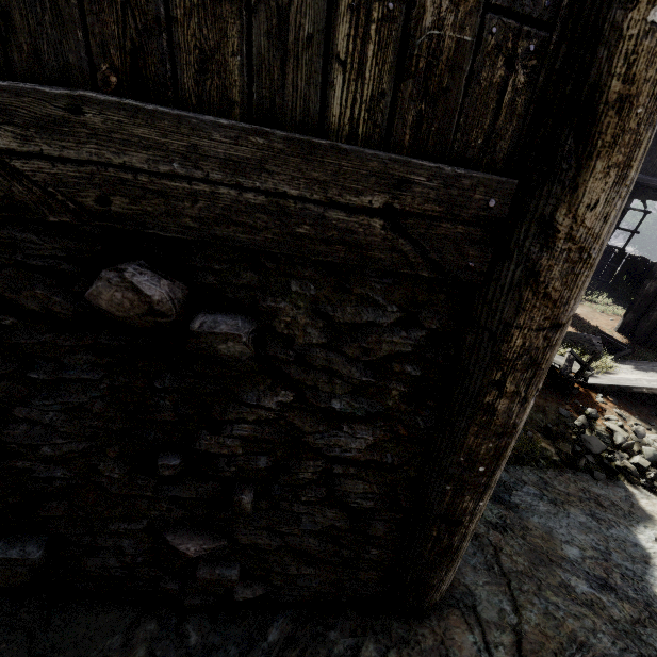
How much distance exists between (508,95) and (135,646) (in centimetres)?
352

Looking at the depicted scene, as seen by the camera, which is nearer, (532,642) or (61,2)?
(61,2)

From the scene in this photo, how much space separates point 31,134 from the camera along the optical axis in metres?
1.09

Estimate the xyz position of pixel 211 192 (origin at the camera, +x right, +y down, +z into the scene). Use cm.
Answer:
(-41, -48, 120)

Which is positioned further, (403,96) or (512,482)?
(512,482)

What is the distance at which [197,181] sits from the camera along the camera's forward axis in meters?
1.18

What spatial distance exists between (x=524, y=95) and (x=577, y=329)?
7.70 meters

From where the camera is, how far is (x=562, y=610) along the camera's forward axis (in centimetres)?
266

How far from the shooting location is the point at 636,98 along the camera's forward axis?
3.50 ft

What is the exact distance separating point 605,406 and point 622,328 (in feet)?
11.9

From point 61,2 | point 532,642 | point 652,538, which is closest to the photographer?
point 61,2

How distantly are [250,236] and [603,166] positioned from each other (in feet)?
4.10

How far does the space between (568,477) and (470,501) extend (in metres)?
3.02

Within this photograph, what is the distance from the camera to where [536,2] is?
3.40ft

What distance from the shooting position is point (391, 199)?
4.08 ft

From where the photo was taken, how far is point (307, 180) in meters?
1.20

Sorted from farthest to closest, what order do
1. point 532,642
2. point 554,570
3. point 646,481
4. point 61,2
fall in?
1. point 646,481
2. point 554,570
3. point 532,642
4. point 61,2

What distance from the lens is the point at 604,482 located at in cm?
405

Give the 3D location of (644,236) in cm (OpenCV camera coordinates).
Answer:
(3027, -883, 3250)

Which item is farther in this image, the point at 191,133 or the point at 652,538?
the point at 652,538

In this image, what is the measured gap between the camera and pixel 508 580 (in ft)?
9.26

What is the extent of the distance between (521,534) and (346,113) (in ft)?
12.5

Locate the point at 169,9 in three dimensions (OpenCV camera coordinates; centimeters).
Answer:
(-47, -94, 100)
